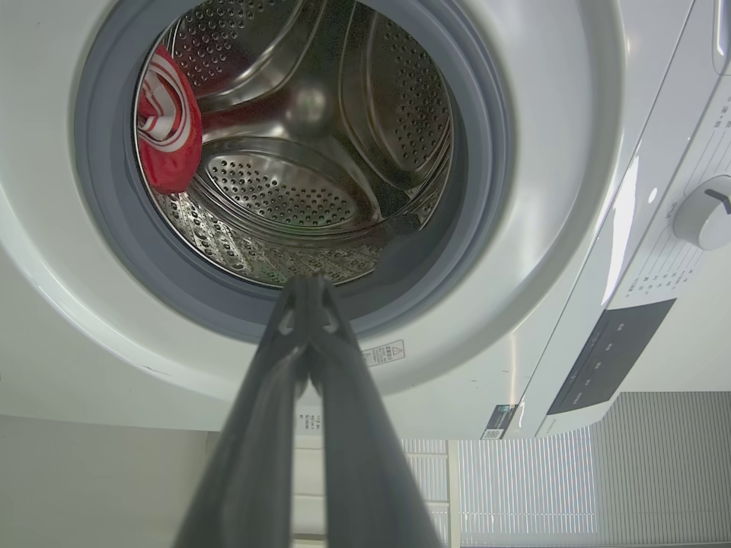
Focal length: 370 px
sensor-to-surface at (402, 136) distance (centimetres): 65.4
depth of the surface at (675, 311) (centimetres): 41.2
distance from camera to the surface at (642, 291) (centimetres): 37.0
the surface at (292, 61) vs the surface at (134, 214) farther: surface at (292, 61)
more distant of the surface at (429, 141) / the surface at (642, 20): surface at (429, 141)
